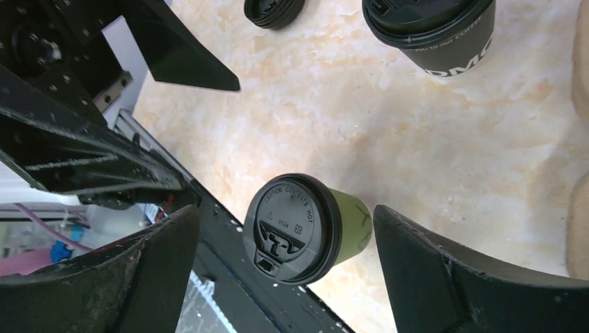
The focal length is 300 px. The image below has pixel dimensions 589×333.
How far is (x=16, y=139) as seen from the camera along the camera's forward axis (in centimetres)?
15.1

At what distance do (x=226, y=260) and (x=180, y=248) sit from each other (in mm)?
338

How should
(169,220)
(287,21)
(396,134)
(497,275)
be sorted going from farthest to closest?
(287,21) → (396,134) → (169,220) → (497,275)

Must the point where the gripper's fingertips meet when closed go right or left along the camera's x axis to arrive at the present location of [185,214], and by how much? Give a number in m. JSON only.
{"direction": "left", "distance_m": 0.042}

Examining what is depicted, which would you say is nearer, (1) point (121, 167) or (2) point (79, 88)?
(1) point (121, 167)

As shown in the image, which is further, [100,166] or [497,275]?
[100,166]

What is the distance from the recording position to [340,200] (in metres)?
0.25

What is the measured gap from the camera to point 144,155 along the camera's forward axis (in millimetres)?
158

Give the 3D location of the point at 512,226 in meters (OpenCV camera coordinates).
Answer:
(0.178, 0.047, 0.243)

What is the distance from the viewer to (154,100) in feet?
2.08

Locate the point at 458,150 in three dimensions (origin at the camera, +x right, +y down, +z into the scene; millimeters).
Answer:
(151, -16, 274)

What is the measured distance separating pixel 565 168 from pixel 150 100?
0.68 meters

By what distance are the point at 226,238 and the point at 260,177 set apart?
4.27 inches

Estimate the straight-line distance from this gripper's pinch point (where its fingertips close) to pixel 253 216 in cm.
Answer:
11.3

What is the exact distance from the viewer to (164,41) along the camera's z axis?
8.23 inches

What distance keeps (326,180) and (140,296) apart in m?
0.28

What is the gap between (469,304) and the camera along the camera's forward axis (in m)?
0.07

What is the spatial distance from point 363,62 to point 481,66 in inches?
4.76

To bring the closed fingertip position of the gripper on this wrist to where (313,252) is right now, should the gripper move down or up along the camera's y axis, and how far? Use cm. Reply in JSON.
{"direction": "down", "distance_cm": 3.9}

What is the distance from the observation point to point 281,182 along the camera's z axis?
0.800 ft

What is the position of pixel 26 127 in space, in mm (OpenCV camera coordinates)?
(-139, -21, 154)

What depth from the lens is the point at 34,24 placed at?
168 millimetres

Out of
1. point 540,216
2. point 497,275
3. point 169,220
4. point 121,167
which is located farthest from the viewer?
point 540,216

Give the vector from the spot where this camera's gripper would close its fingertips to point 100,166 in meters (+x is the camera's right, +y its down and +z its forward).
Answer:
(-0.106, -0.021, 0.019)

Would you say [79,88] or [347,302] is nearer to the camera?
[79,88]

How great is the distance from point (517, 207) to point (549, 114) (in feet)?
0.26

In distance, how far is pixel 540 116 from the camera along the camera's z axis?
241mm
